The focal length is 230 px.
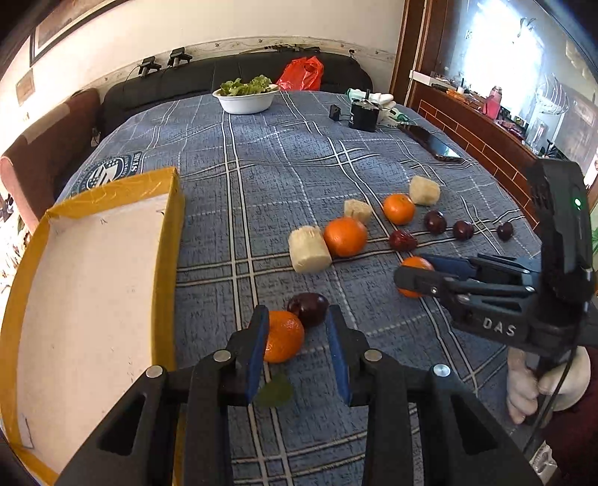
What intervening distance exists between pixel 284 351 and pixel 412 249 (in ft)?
0.518

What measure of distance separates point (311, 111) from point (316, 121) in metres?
0.079

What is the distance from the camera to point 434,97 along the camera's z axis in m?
0.900

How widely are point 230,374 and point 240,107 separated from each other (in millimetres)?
489

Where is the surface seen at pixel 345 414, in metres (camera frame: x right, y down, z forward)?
(0.031, 0.107, 0.121)

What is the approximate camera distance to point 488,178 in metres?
0.305

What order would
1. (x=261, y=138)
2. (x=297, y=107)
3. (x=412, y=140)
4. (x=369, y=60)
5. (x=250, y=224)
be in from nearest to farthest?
(x=250, y=224) < (x=261, y=138) < (x=412, y=140) < (x=297, y=107) < (x=369, y=60)

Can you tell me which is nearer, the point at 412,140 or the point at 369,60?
the point at 412,140

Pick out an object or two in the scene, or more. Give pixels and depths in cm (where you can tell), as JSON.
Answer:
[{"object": "green leaf", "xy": [275, 391], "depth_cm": 13.1}, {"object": "blue plaid cloth", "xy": [262, 194], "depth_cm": 25.0}, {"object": "dark plum", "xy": [309, 307], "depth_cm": 15.2}, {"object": "yellow box", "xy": [90, 299]}]

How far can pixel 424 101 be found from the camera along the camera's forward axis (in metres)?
1.000

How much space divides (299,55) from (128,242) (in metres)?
1.554

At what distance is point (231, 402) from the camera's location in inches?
2.37

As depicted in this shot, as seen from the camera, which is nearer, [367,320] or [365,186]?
[367,320]

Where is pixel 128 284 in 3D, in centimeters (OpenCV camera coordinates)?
(-15.4, 3.0, 16.6)

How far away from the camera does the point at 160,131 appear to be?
1.225ft

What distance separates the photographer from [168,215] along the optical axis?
17.0 cm

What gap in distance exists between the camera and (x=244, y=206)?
24.0cm

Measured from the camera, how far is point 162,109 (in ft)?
1.497
